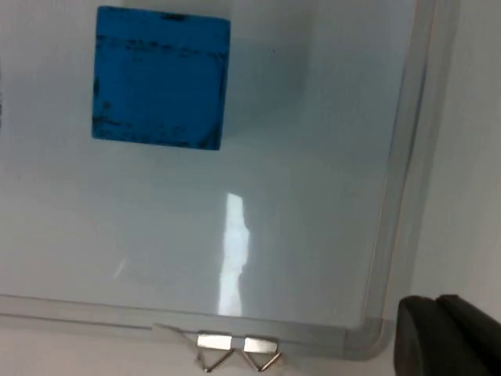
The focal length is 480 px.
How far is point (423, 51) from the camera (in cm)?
23.4
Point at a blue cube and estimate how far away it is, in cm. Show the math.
Location: (160, 76)
Endpoints: (94, 72), (226, 84)
Apparent span = sqrt((226 - 94)^2 + (84 - 72)^2) = 133 px
Physical span ≈ 5.0 cm
Distance = focal length * physical span / apparent span = 480 * 5.0 / 133 = 18.0 cm
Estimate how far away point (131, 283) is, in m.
0.251
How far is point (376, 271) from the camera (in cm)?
25.2
